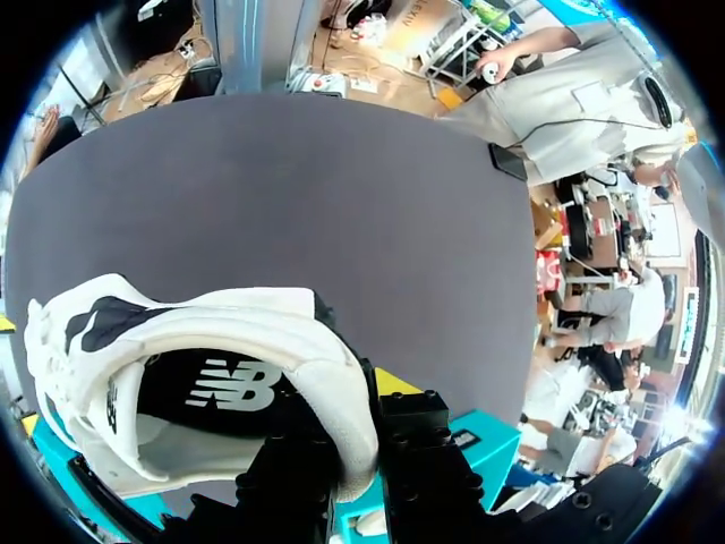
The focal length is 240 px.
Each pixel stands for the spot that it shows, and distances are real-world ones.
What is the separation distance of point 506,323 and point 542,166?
54.4cm

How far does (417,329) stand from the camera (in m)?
0.392

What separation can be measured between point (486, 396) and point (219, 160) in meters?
0.710

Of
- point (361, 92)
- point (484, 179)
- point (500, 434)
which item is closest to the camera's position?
point (500, 434)

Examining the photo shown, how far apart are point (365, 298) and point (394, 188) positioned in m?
0.189

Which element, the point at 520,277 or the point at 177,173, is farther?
the point at 520,277

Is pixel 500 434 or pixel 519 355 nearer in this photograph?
pixel 500 434

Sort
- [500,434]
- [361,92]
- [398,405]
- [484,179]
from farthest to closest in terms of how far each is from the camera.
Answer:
[361,92]
[484,179]
[500,434]
[398,405]

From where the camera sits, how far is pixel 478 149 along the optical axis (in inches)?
18.09

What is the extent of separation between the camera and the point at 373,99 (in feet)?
3.953

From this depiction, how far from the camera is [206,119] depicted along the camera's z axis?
0.900 feet

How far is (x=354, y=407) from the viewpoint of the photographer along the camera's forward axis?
0.071m

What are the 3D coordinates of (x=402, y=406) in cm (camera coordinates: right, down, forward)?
(1.6, 4.8, 8.0)

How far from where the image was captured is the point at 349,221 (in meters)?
0.355

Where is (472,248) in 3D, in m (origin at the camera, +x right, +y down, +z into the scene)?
(0.223, -0.057, 0.439)

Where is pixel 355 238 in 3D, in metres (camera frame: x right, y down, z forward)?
(-0.008, -0.058, 0.358)

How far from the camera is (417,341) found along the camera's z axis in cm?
39.3

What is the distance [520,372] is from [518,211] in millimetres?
429

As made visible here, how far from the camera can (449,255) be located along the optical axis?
417 mm

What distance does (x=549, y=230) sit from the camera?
1.219 meters

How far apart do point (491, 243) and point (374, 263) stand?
28.0cm

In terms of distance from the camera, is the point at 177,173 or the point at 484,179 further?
the point at 484,179

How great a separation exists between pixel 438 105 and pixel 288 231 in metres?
1.738
